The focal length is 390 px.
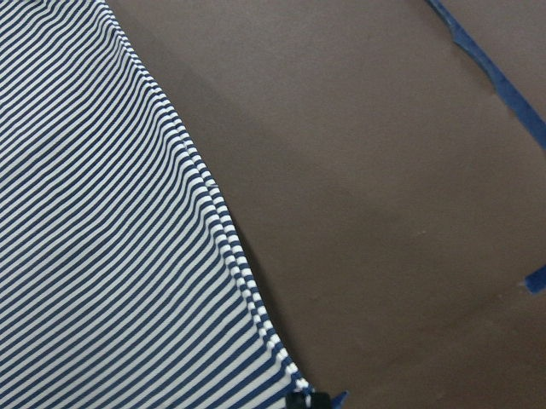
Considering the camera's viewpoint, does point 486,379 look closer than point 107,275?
Yes

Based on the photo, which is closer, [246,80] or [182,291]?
[182,291]

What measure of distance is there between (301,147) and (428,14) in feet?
0.382

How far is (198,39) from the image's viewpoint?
278mm

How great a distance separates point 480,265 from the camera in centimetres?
22.7

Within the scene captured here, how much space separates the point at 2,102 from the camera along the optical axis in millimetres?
296

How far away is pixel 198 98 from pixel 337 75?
95mm

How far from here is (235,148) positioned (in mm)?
263

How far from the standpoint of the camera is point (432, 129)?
24.1 cm

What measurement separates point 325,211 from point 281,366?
0.324 feet

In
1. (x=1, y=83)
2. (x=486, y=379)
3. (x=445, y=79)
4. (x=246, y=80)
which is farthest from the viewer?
(x=1, y=83)

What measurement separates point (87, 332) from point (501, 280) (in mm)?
249

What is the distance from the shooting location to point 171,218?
0.799 ft

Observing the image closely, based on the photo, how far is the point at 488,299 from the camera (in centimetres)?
22.4

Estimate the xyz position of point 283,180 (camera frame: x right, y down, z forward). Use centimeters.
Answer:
(0.6, -1.5, 25.4)

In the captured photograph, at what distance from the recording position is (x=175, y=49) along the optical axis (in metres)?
0.280

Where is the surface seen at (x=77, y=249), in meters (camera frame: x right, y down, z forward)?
(-0.130, 0.030, 0.260)

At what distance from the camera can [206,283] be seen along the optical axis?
0.720 feet

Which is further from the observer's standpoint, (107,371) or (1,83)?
(1,83)

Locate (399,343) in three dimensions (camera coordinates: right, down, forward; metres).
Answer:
(0.073, 0.082, 0.230)

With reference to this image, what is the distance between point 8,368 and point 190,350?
5.07 inches

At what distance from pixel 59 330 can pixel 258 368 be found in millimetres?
141

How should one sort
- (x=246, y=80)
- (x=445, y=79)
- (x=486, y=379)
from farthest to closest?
1. (x=246, y=80)
2. (x=445, y=79)
3. (x=486, y=379)
